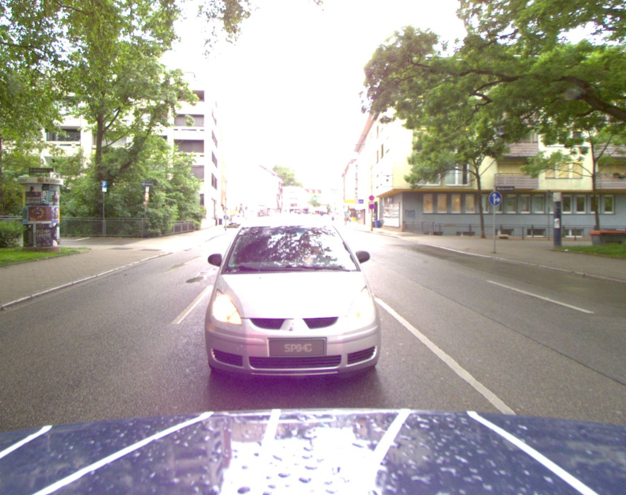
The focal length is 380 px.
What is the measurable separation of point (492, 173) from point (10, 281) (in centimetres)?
3572

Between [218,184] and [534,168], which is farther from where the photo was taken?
[218,184]

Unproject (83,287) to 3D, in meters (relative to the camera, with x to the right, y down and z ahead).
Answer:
(-5.58, 0.96, 8.83)

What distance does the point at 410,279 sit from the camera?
10.3m

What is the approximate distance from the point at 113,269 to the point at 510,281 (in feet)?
37.0

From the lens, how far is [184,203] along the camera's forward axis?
3177 centimetres

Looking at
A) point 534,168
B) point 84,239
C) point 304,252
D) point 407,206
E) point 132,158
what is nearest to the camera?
point 304,252

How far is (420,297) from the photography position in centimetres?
791

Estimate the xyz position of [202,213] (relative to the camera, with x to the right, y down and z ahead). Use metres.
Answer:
(-11.66, -3.64, 38.56)

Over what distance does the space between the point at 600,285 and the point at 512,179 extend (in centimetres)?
2688

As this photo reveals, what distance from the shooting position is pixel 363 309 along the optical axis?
378 centimetres

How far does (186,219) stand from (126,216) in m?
8.74

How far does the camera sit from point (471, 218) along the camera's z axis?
36.3 m

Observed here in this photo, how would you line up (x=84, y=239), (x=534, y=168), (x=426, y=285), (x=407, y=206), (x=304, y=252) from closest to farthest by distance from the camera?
(x=304, y=252)
(x=426, y=285)
(x=84, y=239)
(x=534, y=168)
(x=407, y=206)

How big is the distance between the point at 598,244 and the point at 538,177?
18.7 meters

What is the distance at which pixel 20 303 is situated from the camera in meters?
6.90

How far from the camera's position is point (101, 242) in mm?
19770

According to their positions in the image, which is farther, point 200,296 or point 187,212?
point 187,212

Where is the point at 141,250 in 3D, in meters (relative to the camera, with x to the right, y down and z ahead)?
(-8.09, 0.12, 17.15)

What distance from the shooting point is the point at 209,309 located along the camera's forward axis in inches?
145

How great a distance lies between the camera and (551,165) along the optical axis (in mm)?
30167

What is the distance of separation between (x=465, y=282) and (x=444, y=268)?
255 cm

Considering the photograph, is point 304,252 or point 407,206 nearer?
point 304,252
